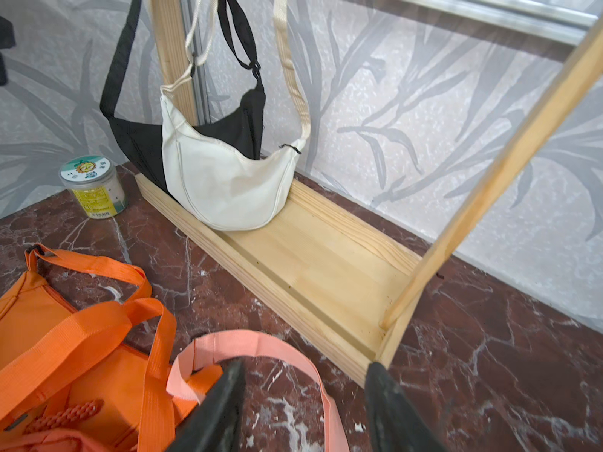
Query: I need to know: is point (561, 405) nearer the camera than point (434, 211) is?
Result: Yes.
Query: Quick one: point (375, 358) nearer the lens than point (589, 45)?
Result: No.
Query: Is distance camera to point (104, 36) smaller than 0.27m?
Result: No.
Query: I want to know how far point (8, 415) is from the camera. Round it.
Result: 0.25m.
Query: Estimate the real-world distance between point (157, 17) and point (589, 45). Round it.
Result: 0.51m.
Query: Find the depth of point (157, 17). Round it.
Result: 0.40m.
